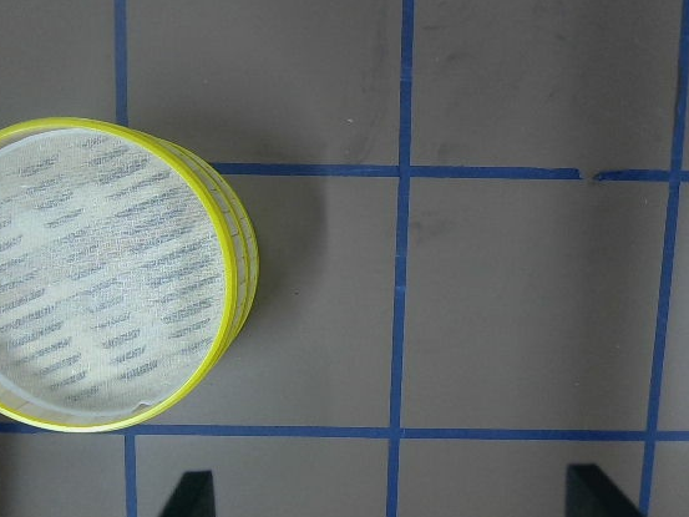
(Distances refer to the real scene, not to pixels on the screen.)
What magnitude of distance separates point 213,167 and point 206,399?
210 millimetres

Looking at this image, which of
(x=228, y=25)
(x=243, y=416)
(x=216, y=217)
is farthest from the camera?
(x=243, y=416)

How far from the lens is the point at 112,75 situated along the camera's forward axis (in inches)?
19.32

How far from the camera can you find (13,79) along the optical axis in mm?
491

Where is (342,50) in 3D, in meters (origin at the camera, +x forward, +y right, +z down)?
(0.488, -0.002, -0.176)

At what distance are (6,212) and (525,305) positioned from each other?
424mm

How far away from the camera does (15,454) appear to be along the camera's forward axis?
1.750 ft

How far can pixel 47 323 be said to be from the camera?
0.428 m

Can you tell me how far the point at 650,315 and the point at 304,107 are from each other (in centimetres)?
36.0

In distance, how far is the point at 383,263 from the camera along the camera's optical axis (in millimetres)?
511

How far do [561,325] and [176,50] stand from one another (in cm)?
41.3

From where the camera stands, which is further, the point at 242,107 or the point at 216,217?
the point at 242,107

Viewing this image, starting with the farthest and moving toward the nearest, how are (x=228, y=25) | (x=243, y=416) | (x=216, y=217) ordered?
(x=243, y=416) → (x=228, y=25) → (x=216, y=217)

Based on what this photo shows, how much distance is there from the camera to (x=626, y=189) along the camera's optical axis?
1.646ft

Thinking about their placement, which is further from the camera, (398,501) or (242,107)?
(398,501)

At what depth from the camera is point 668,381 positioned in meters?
0.523

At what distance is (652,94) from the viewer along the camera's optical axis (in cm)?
49.1

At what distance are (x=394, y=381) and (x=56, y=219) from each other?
309mm

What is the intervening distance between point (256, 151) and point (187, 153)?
65 mm

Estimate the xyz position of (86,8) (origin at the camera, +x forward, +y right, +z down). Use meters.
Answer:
(0.484, -0.216, -0.210)

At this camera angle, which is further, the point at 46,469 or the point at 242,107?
the point at 46,469

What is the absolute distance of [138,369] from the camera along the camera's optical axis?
0.432m

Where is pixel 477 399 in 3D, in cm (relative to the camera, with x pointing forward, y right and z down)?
(52.6, 12.2, 12.9)
